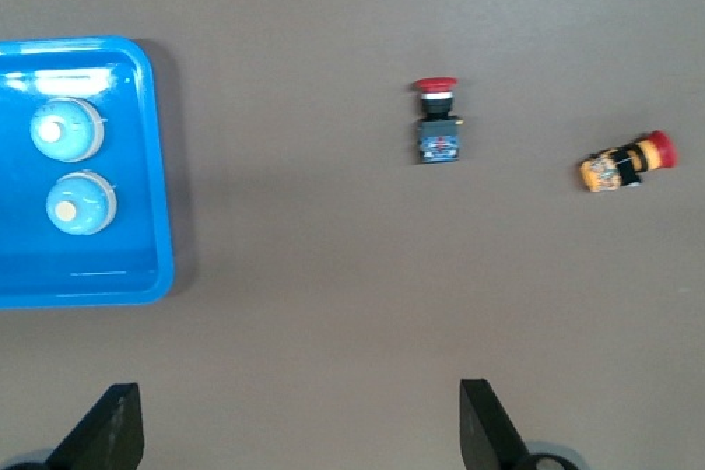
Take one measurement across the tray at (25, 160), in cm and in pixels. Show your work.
True size ≈ 26.2 cm
Opposite edges: (21, 41), (30, 307)
Size in pixels = √((30 - 21)² + (307 - 41)²) = 266 px
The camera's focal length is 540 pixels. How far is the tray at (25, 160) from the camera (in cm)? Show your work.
Distance = focal length · true size / size in pixels = 540 · 26.2 / 266 = 53.2 cm
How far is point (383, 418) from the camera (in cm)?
59.3
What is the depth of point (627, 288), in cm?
55.4
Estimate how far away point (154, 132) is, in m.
0.51
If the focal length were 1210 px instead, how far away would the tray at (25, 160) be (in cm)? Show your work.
Distance = focal length · true size / size in pixels = 1210 · 26.2 / 266 = 119.2 cm
